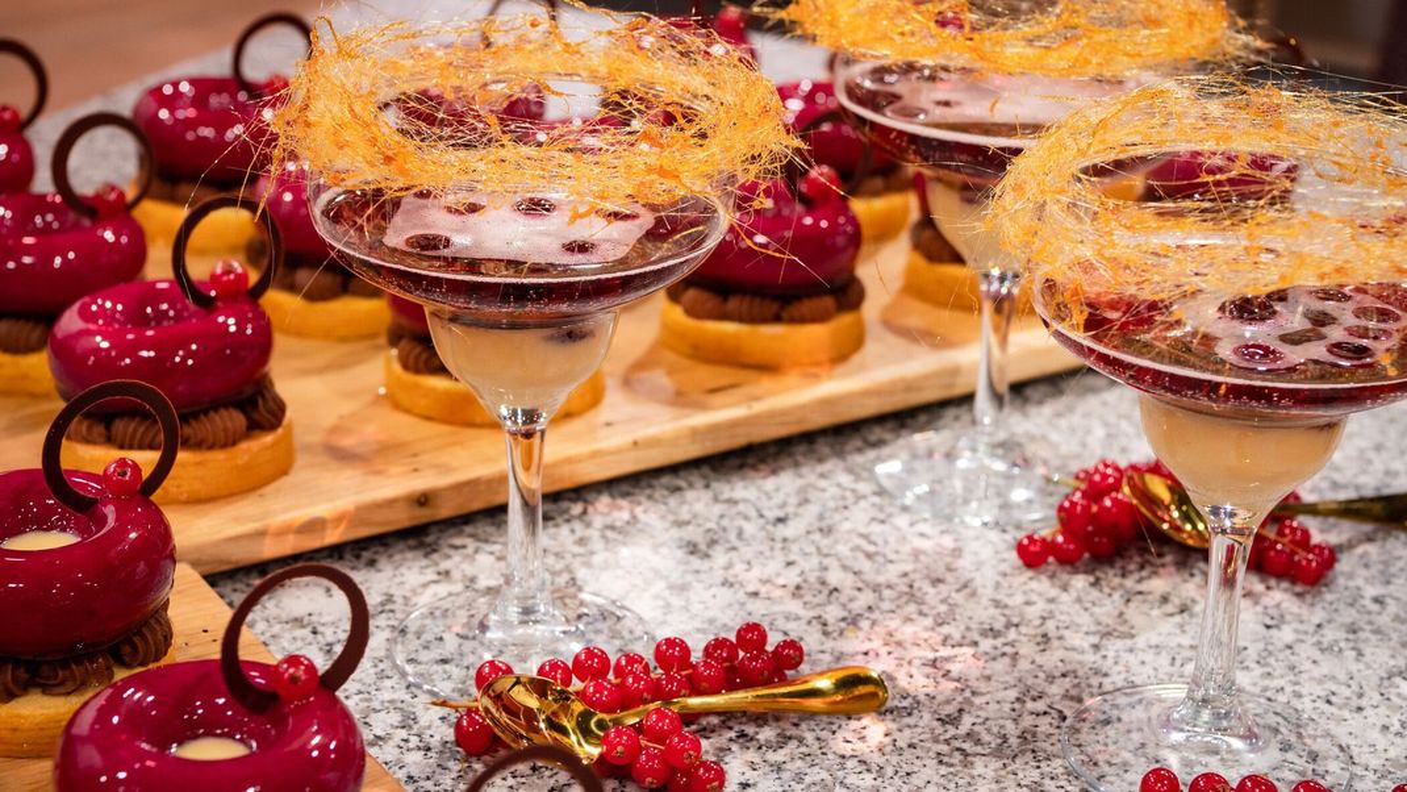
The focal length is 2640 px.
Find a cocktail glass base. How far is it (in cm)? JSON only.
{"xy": [524, 646], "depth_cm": 75.5}
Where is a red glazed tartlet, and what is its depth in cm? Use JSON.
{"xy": [184, 367], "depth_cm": 79.7}
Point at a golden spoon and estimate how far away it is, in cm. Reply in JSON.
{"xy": [585, 725], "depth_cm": 68.9}
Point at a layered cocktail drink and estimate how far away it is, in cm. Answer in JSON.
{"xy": [524, 241], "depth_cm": 67.6}
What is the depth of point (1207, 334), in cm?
64.8
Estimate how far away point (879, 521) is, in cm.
84.2
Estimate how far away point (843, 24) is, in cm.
82.9
